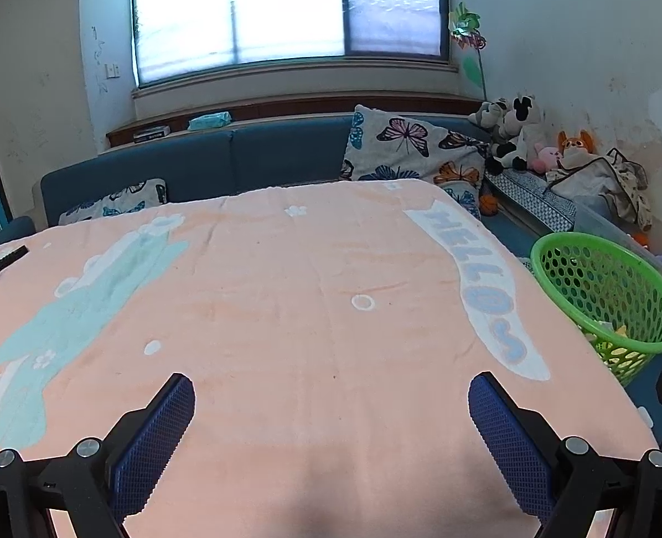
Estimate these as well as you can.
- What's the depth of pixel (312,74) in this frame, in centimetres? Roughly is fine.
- 179 cm.
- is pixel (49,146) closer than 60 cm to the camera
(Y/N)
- N.
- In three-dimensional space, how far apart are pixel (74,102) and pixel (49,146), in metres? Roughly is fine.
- 0.28 m.
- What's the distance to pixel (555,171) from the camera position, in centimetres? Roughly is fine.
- 101 cm.
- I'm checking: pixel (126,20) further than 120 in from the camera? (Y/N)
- N.
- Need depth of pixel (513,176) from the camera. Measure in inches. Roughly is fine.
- 48 in.
